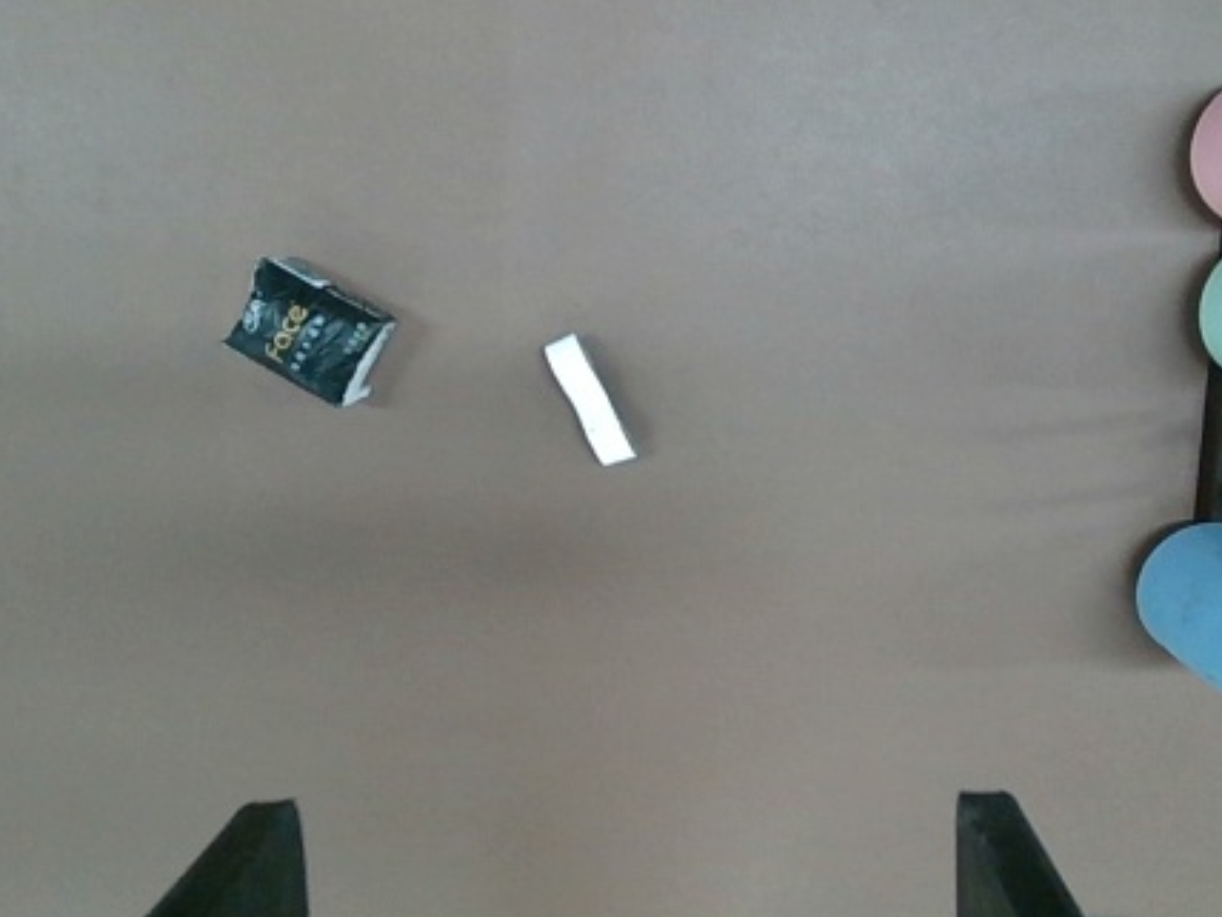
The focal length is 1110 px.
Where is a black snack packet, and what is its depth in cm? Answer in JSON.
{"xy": [309, 329], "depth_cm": 57.6}
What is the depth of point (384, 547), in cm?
62.2
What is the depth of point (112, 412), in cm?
60.9
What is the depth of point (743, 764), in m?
0.645
